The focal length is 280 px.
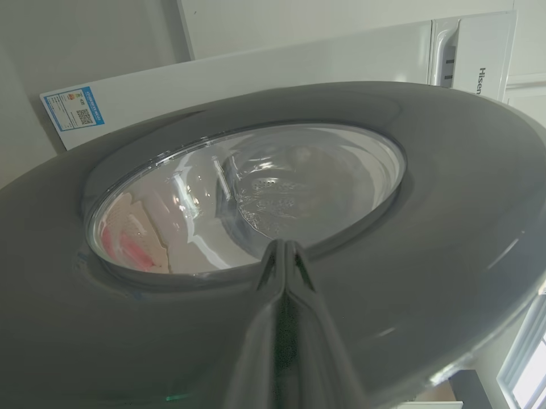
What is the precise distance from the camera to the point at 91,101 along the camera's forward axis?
444 mm

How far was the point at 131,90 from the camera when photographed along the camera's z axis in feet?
1.399

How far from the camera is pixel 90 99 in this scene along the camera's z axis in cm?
44.3

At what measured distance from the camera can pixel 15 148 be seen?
47.5 centimetres
